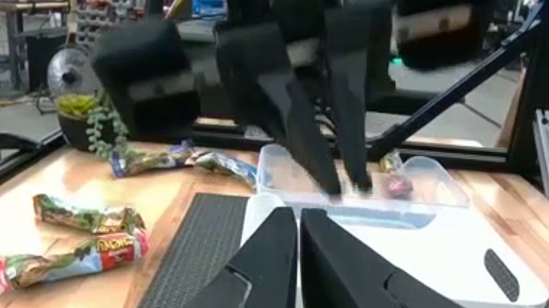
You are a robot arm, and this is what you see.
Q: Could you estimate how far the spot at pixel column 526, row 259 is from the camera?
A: Somewhere near 509 mm.
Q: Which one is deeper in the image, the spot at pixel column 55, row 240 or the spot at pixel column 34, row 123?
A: The spot at pixel column 34, row 123, by depth.
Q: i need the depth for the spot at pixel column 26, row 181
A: Maybe 581 mm.
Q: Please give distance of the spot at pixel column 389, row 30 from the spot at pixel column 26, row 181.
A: Estimated: 526 mm.
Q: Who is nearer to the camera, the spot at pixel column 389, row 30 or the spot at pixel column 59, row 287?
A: Closer: the spot at pixel column 389, row 30
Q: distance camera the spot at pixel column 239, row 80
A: The spot at pixel column 239, row 80 sits about 205 mm away.
